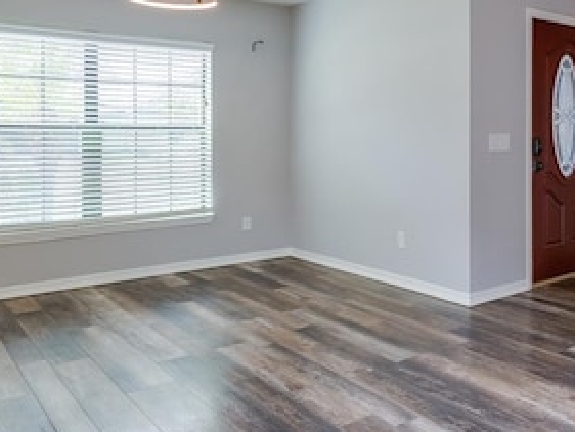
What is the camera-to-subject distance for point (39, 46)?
209 inches

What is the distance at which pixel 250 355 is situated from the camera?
3.69 m

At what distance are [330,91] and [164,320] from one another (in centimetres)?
248

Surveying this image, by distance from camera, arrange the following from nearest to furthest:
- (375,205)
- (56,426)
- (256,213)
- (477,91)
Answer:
(56,426), (477,91), (375,205), (256,213)

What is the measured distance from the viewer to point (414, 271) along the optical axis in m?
4.86

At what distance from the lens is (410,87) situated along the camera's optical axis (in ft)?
15.5

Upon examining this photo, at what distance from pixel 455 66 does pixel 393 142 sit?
36.1 inches

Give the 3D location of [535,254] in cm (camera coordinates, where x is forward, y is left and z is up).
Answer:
(470, -197, -33)

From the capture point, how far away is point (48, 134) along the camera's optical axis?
5.39 metres

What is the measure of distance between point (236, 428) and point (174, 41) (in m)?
3.84

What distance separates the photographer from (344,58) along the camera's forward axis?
5.47 metres

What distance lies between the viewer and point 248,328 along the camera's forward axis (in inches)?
164

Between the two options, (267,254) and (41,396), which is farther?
(267,254)

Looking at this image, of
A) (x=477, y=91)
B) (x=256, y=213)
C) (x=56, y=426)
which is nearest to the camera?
(x=56, y=426)

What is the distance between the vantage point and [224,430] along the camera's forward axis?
2805 mm

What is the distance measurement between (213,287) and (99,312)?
34.8 inches

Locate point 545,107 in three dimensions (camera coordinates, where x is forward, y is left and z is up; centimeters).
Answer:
(465, -208, 87)

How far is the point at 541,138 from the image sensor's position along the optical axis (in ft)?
15.3

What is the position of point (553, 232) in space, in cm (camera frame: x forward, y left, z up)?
(483, -219, -16)

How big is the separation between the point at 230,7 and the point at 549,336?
4.16 m

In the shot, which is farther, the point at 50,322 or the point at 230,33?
the point at 230,33

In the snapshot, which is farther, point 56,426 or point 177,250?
point 177,250

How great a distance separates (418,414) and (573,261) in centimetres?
293
